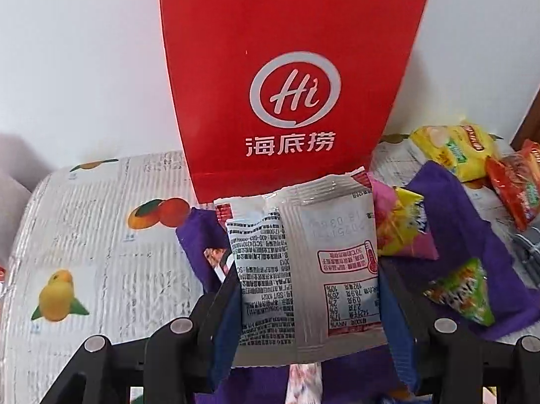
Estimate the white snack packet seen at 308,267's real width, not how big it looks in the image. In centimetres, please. ~5.1 cm
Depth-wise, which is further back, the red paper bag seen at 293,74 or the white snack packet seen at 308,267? the red paper bag
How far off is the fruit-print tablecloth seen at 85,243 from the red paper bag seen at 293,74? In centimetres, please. ~30.9 cm
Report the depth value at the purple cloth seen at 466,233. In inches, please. ~13.9 in
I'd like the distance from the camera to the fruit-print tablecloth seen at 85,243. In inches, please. ~11.4 in
